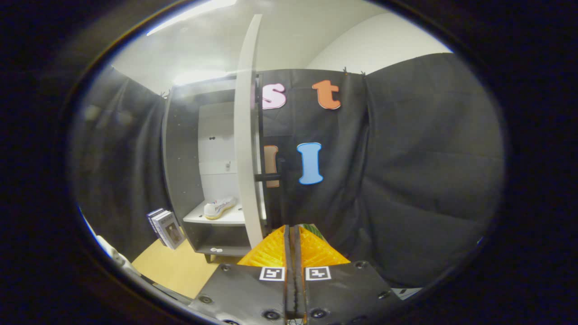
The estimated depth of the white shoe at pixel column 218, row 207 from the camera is 536 mm.
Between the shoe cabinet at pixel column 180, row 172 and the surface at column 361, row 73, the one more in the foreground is the shoe cabinet at pixel column 180, row 172.
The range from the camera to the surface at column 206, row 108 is 672 mm.
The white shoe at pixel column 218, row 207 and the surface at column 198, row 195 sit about 231 mm from each other.
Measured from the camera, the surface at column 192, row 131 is 616 mm away.
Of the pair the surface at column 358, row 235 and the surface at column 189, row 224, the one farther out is the surface at column 358, row 235.
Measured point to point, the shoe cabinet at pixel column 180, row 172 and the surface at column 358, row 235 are 1387 mm apart.
